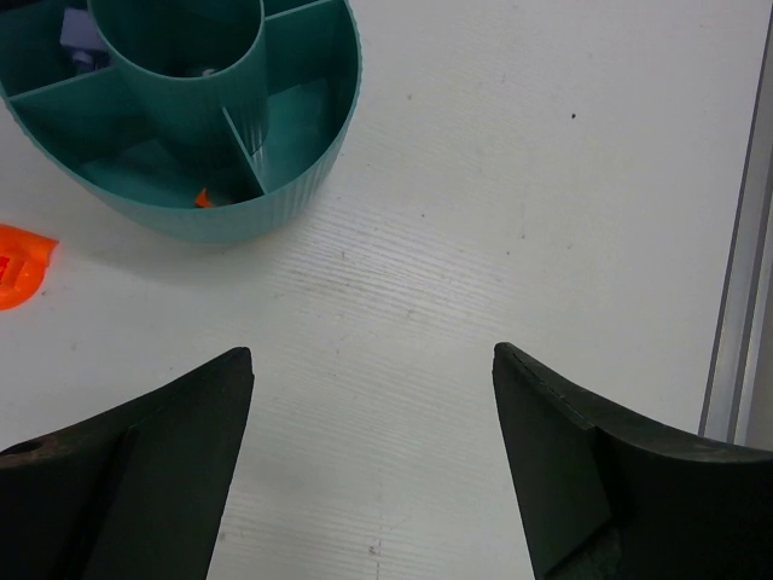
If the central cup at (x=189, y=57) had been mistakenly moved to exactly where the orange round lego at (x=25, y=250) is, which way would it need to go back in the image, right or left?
Right.

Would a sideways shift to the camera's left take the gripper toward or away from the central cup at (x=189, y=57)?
Toward.

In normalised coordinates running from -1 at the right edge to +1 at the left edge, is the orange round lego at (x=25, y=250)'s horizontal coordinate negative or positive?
Positive.

